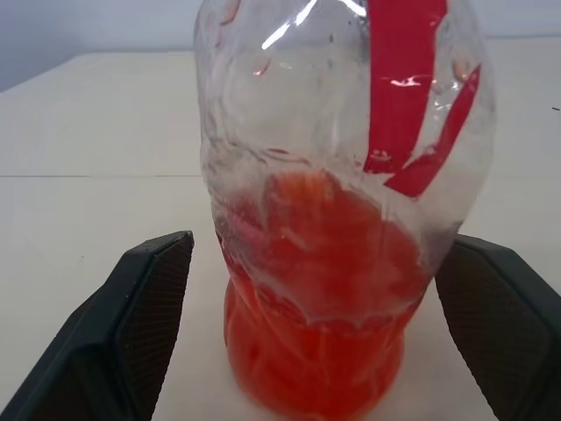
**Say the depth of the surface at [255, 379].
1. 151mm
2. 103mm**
2

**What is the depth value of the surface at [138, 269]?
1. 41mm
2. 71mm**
2

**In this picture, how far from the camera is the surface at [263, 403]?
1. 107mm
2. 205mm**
1

